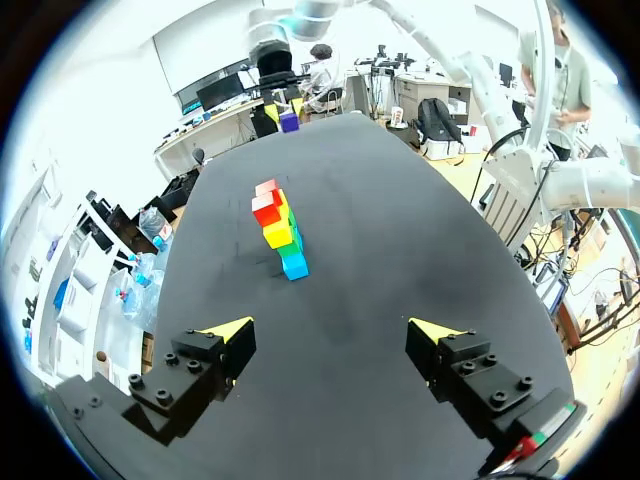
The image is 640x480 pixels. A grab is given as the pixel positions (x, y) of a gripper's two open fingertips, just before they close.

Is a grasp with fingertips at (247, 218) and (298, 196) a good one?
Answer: Yes

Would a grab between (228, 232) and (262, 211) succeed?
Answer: No

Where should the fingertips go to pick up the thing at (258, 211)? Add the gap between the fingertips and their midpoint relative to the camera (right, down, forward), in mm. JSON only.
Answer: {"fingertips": [[253, 224], [290, 211]], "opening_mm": 55, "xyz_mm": [-79, -36, 282]}

